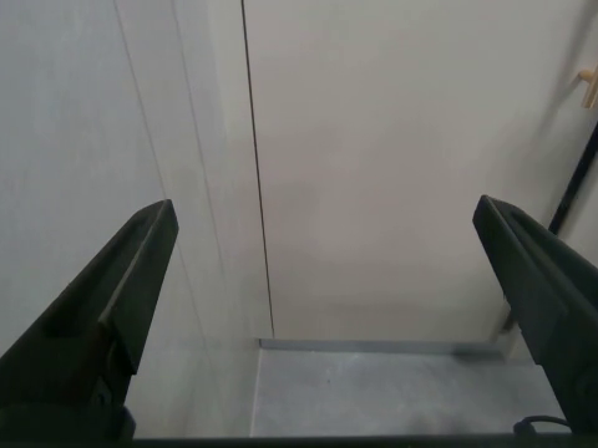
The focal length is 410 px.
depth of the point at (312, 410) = 725 mm
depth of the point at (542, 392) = 740 mm
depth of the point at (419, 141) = 452 mm
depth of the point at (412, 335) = 683 mm
